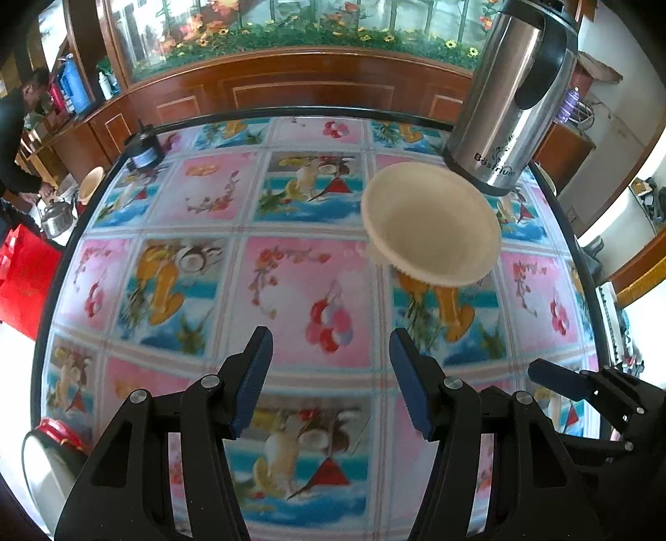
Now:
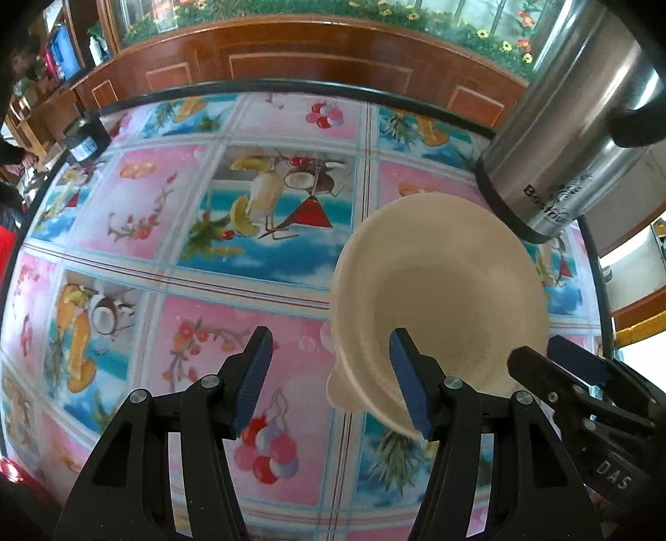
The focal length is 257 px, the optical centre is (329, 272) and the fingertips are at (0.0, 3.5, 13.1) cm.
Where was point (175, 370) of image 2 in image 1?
[259, 281]
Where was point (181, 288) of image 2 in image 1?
[259, 232]
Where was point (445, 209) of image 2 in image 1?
[418, 170]
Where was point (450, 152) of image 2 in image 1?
[424, 145]
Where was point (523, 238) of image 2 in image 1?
[483, 192]
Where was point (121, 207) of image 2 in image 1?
[195, 193]
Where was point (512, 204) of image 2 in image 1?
[471, 171]
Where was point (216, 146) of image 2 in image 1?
[264, 152]
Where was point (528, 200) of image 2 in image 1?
[480, 164]
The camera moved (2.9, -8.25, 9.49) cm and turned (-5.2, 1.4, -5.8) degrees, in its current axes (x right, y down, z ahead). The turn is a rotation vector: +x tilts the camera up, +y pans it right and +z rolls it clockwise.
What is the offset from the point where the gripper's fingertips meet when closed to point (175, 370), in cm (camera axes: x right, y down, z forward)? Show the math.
Same point in image 1: (259, 281)
Lens distortion: too large to triangulate
Depth ~ 13.5 cm
Right of the camera ~ -9.9 cm
Down from the camera ~ 6.3 cm
Offset = (right, down, depth) - fingertips = (-9.9, 6.3, 13.5) - (0.0, 3.5, 13.1) = (-9.9, 2.8, 0.4) cm
If I closed now, would that point be between the fingertips? no
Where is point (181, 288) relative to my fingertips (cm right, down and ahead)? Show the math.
Same point in image 1: (259, 232)
Lens distortion: large, but it mostly cancels out here
Corrected for the turn = (259, 232) rotated by (5.2, -1.4, 5.8) degrees = (256, 200)
Disparity in y = 200 - 288 = -88 px
Pixels from centre = 200 - 272 = -72 px
Depth = (focal length * move down - pixels from centre * move ahead) / disparity = (257 * (-8.25) - (-72) * 9.49) / (-88) = (-2120.25 - (-683.28)) / (-88) = -1436.97 / (-88) = 16.3 cm
Right of the camera ~ -10.7 cm
Down from the camera ~ 1.1 cm
Offset = (right, down, depth) - fingertips = (-10.7, 1.1, 16.3) - (0.0, 3.5, 13.1) = (-10.7, -2.4, 3.2) cm
If I closed now, would that point be between the fingertips? no
